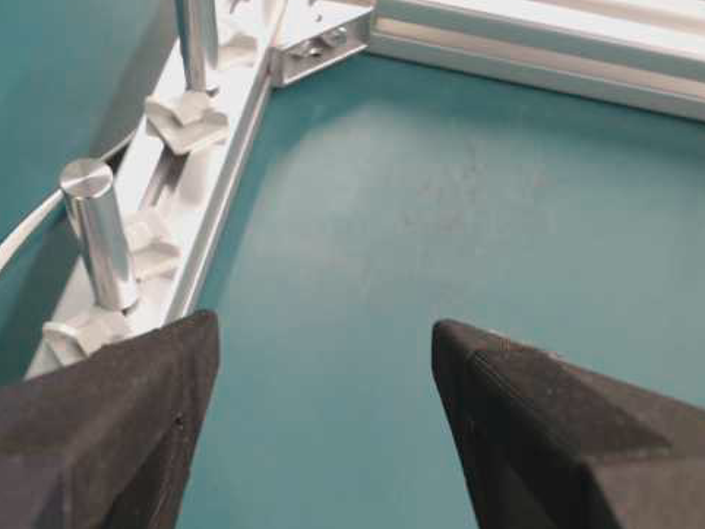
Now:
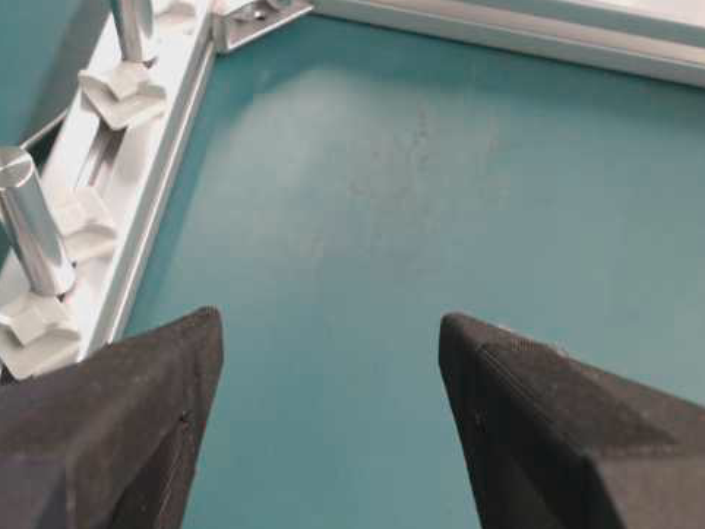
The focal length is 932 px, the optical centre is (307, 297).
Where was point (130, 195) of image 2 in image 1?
[192, 217]
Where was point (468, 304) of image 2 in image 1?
[516, 332]
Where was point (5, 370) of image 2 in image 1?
hidden
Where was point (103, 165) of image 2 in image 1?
[165, 189]
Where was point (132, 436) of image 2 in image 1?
on the gripper
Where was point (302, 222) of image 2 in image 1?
[353, 249]
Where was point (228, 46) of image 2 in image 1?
[285, 80]
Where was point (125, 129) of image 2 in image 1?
[187, 154]
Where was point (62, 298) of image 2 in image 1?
[125, 313]
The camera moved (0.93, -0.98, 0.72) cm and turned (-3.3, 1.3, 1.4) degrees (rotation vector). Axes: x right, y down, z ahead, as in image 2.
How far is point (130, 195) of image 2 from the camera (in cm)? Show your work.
Match in image 1: (192, 217)
Lens distortion: small
Without the rotation = (192, 217) rotated by (3.3, -1.3, -1.4) degrees = (167, 165)
Shift in x = 167 − 130 = 37 px
Pixels from centre = 167 − 307 = -140 px
Depth = (focal length × move right − pixels from centre × move ahead) ÷ shift = (932 × 0.93 − (-140) × 0.72) ÷ 37 = (866.76 − (-100.8)) ÷ 37 = 967.56 ÷ 37 = 26.2 cm
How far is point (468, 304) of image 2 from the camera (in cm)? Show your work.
Match in image 1: (516, 332)
Lens distortion: small
Without the rotation = (516, 332) rotated by (3.3, -1.3, -1.4) degrees = (494, 273)
Shift in y = 273 − 304 = -31 px
Pixels from centre = 273 − 297 = -24 px
Depth = (focal length × move down − pixels from centre × move ahead) ÷ shift = (932 × (-0.98) − (-24) × 0.72) ÷ (-31) = (-913.36 − (-17.28)) ÷ (-31) = -896.08 ÷ (-31) = 28.9 cm
